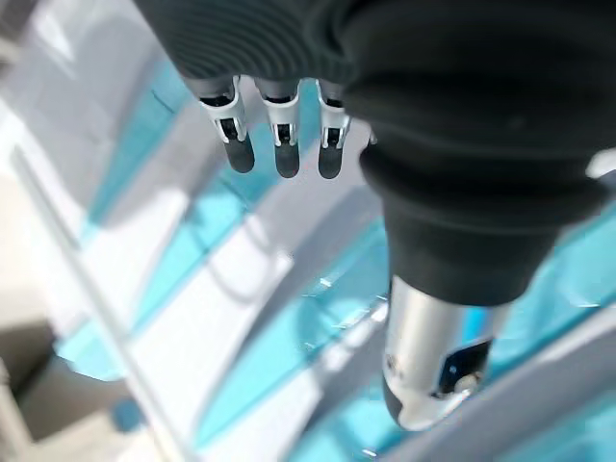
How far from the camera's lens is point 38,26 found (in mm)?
389

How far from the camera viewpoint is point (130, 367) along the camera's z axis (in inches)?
10.75

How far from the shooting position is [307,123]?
0.693 ft

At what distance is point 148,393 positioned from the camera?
263 millimetres

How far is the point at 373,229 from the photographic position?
0.187 metres

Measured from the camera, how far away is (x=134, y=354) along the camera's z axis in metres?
0.274

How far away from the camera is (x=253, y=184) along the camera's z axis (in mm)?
226

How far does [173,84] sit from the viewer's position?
0.272 metres

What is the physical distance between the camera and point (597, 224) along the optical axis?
0.146 m
